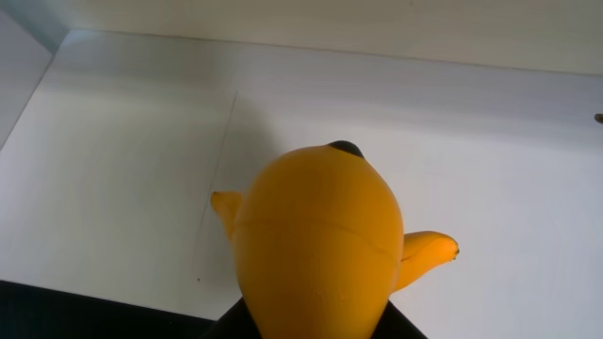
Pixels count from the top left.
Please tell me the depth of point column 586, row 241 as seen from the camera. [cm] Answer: 17.4 cm.
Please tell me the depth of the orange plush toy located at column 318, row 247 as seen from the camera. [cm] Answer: 6.1 cm.
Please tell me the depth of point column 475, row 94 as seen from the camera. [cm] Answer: 21.4 cm.
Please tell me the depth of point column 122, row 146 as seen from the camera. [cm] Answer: 21.7 cm.
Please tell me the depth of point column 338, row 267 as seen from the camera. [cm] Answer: 6.0 cm.
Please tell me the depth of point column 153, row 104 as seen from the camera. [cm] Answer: 22.9 cm.
